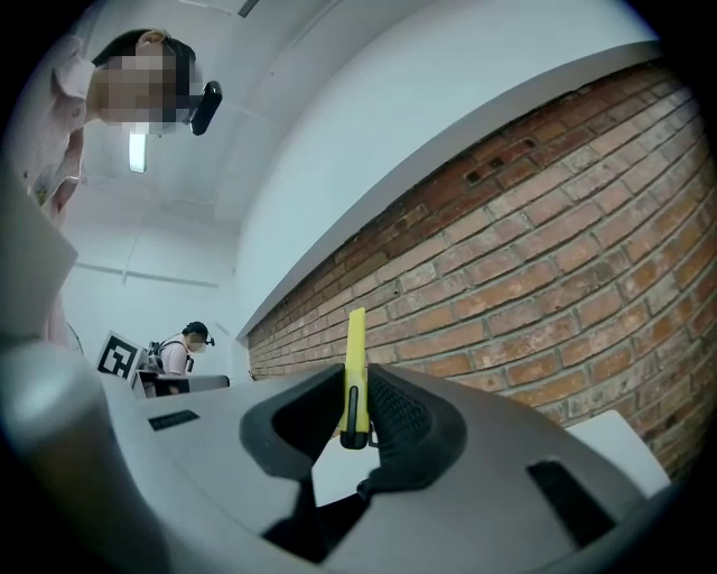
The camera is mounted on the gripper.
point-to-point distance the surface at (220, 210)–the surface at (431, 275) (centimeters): 278.2
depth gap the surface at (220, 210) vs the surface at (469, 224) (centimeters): 149.2
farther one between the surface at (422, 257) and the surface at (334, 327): surface at (334, 327)
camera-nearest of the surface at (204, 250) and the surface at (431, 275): surface at (431, 275)
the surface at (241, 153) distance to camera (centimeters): 131.3
